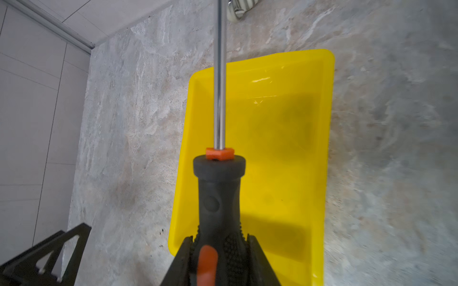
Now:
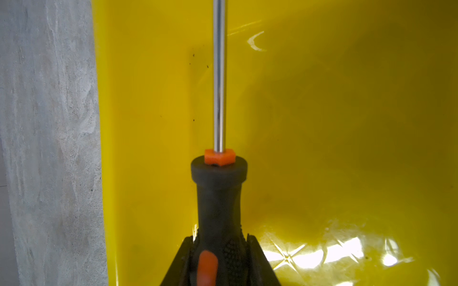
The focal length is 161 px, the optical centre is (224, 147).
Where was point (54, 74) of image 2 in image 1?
[134, 98]
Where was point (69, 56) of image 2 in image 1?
[146, 91]
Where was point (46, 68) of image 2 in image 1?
[129, 94]
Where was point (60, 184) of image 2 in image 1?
[121, 163]
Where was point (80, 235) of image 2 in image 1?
[130, 196]
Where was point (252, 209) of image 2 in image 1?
hidden
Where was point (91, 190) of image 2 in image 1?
[144, 168]
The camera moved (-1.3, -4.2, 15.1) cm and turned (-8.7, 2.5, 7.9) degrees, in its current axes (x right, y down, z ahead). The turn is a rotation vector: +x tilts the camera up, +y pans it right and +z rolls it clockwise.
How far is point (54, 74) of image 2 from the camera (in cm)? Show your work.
In image 1: (134, 98)
Lens distortion: small, but non-square pixels can throw off triangulation
Depth ≈ 25.4 cm
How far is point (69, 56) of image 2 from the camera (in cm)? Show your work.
In image 1: (146, 91)
Lens distortion: small, but non-square pixels can throw off triangulation
Depth ≈ 23.5 cm
